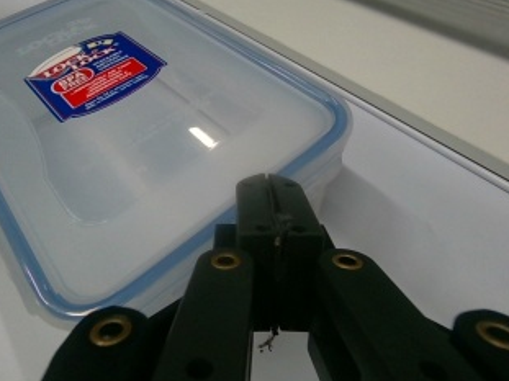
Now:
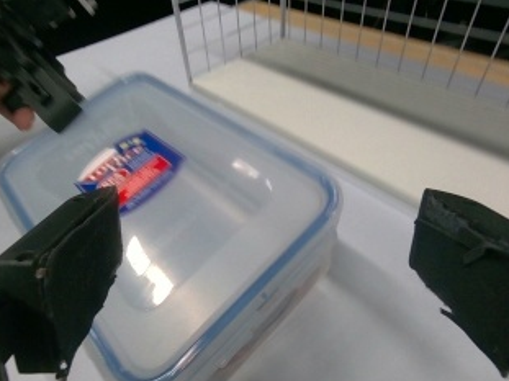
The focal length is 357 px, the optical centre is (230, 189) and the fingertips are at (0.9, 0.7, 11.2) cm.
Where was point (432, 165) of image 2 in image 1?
[454, 84]
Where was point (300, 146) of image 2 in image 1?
[299, 61]
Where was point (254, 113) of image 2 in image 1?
[244, 22]
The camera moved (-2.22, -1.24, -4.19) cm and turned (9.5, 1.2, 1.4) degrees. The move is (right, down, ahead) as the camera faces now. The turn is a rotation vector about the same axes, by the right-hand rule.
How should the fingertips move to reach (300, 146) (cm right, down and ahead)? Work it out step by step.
Same point in image 1: (299, 61)
Lens distortion: small
Without the rotation = (299, 61) rotated by (-9.5, -1.2, -1.4) degrees = (286, 123)
Parallax in y = 123 - 146 = -23 px
Pixels from centre = 123 - 189 = -66 px
Depth = (focal length * move down - pixels from centre * move ahead) / parallax = (357 * (-1.24) - (-66) * (-4.19)) / (-23) = (-442.68 - 276.54) / (-23) = -719.22 / (-23) = 31.3 cm
Right of the camera = (x - centre x) * depth / focal length = (300 - 230) * 31.3 / 357 = 6.1 cm
Down from the camera = (y - centre y) * depth / focal length = (146 - 189) * 31.3 / 357 = -3.8 cm
From the fingertips = (right, down, depth) - fingertips = (6.1, -3.8, 31.3) - (0.9, 0.7, 11.2) = (5.2, -4.5, 20.1) cm
Is that point where the fingertips would close? no
